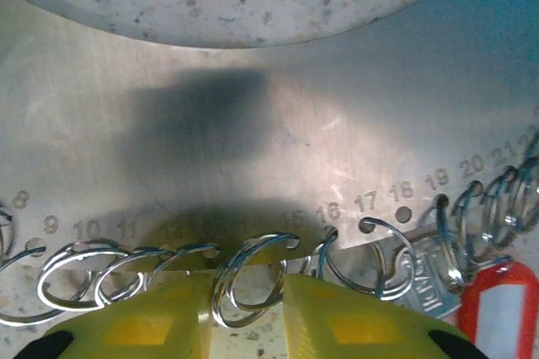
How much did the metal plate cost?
Can't tell from the photo

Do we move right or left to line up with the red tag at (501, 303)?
right

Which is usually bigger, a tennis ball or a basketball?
A basketball

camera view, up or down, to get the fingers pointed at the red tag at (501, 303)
down

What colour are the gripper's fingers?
Yellow

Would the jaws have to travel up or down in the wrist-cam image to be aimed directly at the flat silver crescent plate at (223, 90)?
up

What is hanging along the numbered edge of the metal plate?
Metal key rings are hanging from holes along the plate's numbered edge.

